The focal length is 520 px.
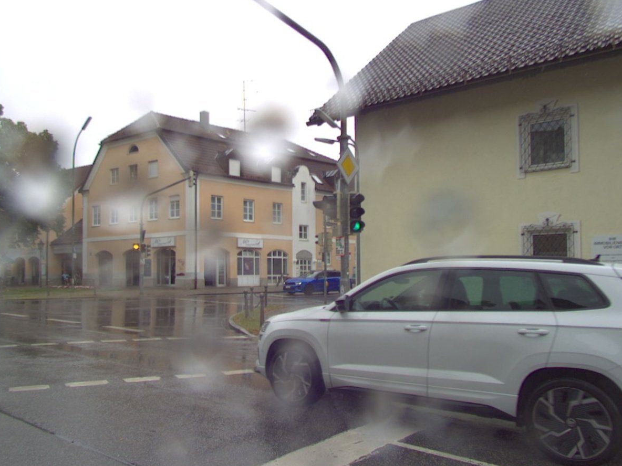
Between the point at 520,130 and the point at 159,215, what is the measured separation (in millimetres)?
28333

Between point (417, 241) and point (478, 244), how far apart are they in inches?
67.2

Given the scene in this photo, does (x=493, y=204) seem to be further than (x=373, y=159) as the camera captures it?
No

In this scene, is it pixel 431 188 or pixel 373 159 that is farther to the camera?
pixel 373 159

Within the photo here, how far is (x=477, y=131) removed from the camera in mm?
14657

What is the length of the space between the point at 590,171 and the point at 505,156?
1.93 meters

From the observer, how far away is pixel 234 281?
37.9m

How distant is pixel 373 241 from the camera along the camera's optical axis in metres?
16.3

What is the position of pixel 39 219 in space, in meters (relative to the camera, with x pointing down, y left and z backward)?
(-0.97, 18.93, -34.68)

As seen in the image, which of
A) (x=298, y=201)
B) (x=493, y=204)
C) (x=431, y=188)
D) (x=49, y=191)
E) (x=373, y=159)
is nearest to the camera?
(x=493, y=204)

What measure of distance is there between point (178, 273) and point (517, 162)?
2657 centimetres

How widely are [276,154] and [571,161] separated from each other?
34.3 metres

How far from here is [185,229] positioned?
3578 cm

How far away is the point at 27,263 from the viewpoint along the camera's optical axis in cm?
4612

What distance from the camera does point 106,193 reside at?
40443 millimetres

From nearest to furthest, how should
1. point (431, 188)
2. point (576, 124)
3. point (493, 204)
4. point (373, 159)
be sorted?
point (576, 124)
point (493, 204)
point (431, 188)
point (373, 159)

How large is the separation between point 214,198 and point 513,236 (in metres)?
26.4

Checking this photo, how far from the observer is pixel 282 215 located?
1658 inches

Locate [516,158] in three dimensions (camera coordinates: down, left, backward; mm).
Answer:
(-1804, -5132, -14033)

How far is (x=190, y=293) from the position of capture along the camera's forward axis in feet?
108

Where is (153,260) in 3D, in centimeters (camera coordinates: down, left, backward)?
(194, 1163, -3744)

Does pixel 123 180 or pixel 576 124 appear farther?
pixel 123 180

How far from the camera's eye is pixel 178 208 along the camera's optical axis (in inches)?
1446
